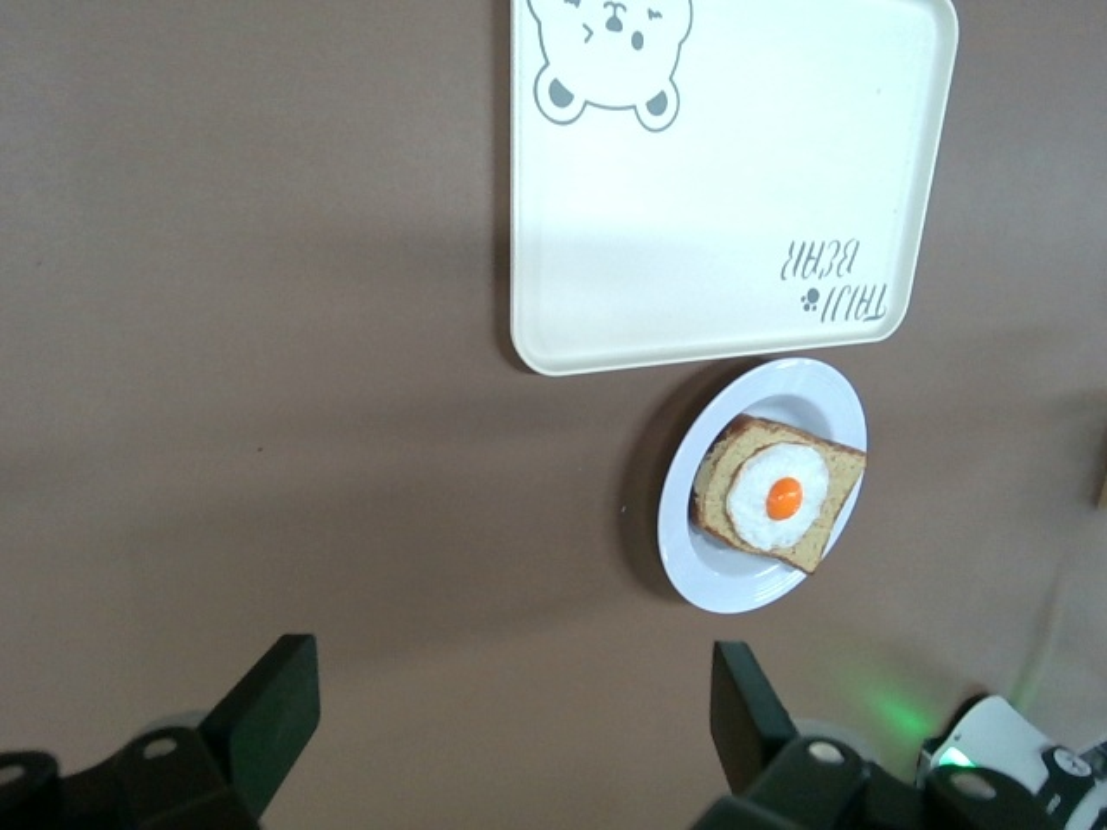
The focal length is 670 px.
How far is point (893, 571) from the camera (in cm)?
72.0
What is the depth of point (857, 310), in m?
0.570
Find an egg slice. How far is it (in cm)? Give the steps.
Location: (779, 491)
Opposite edges: (754, 547), (798, 445)
Apparent size = sqrt((798 - 754)^2 + (547 - 445)^2) = 111 px
Actual size: about 8.9 cm
Depth = focal length * actual size / apparent size = 670 * 8.9 / 111 = 53.7 cm
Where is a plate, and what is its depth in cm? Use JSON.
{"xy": [723, 156], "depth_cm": 46.4}
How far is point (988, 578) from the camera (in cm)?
82.5
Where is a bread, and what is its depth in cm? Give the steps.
Location: (748, 436)
Opposite edges: (751, 552), (795, 428)
Apparent size = sqrt((795 - 751)^2 + (552 - 428)^2) = 132 px
Actual size: about 10.6 cm
Depth = focal length * actual size / apparent size = 670 * 10.6 / 132 = 53.8 cm
